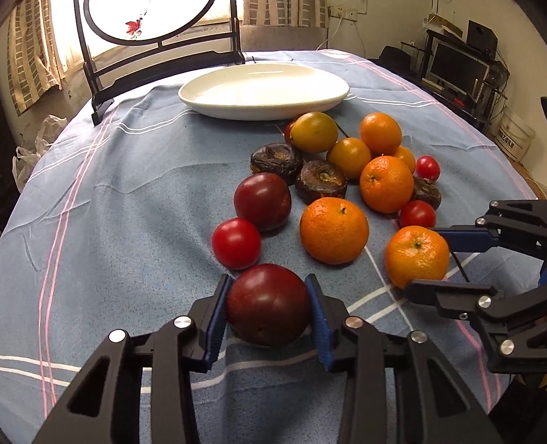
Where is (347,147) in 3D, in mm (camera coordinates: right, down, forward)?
(63, -63, 173)

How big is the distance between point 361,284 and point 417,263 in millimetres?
39

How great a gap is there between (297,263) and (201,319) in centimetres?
7.6

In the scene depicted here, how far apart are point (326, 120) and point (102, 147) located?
1.001 ft

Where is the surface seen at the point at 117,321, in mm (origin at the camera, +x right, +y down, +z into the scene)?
(-100, 64, 107)

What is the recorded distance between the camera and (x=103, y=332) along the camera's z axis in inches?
3.95

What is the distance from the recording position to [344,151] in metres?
0.173

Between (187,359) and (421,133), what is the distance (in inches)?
14.90

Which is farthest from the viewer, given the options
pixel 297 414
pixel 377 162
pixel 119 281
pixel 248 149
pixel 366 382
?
pixel 248 149

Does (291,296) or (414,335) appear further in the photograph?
(291,296)

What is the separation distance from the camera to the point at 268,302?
0.089 meters

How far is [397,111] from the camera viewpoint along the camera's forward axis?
31.2cm

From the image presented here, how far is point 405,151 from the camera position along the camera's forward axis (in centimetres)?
17.9

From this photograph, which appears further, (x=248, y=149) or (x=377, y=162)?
(x=248, y=149)

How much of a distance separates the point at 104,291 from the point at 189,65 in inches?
19.31

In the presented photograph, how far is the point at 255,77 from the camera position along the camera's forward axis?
35.9cm

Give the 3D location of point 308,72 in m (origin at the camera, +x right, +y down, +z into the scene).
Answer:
(0.067, -0.281, 0.347)

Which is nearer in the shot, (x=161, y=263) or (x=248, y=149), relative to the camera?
(x=161, y=263)

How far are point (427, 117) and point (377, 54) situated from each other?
1.247 meters

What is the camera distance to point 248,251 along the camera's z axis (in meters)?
0.128

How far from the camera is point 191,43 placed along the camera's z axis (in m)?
0.348

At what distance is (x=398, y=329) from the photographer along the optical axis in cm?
10.8

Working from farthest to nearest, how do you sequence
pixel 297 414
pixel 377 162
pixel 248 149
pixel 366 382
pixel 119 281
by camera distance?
1. pixel 248 149
2. pixel 377 162
3. pixel 119 281
4. pixel 297 414
5. pixel 366 382
